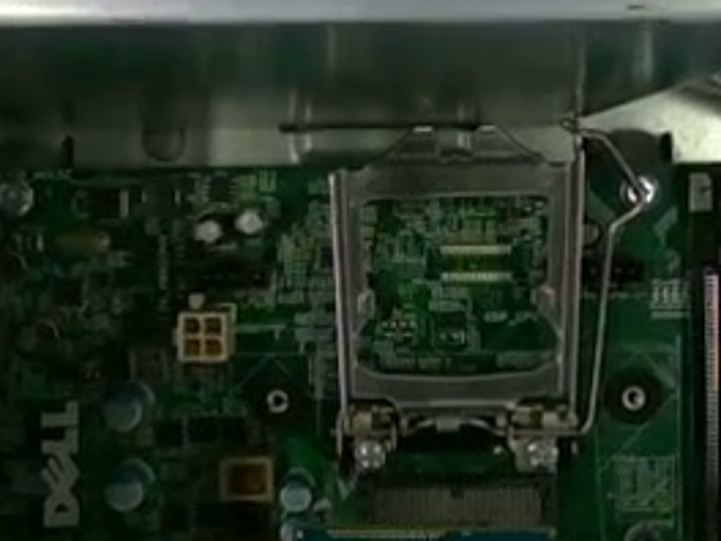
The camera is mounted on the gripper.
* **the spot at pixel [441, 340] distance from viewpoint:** 22.9 centimeters
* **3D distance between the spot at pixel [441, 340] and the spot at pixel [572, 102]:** 7.3 centimeters
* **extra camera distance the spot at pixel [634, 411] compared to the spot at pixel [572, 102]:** 5.9 centimeters
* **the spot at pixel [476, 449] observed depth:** 23.1 centimeters
